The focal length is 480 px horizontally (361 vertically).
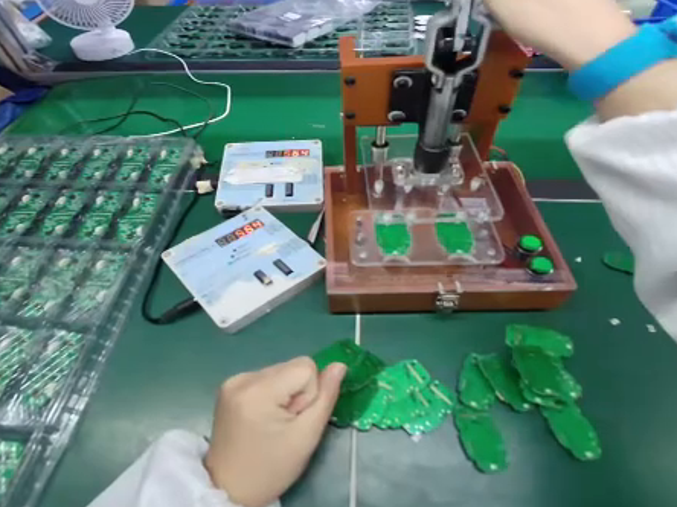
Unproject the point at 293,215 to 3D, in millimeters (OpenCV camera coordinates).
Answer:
(-48, -53, 524)

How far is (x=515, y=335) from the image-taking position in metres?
0.456

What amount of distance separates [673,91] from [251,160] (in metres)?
0.427

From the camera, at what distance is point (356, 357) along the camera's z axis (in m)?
0.446

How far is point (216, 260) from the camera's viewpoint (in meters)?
0.473

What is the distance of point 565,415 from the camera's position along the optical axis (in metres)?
0.422

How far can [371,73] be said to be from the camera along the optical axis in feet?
0.962

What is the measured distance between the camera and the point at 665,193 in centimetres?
21.3

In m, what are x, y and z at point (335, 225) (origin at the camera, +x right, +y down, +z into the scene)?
(-0.003, -0.033, 0.445)

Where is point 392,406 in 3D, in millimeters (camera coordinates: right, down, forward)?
(38, 142, 421)

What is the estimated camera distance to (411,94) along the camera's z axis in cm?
31.3

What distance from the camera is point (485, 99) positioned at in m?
0.318

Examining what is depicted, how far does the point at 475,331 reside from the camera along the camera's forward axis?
1.506 ft
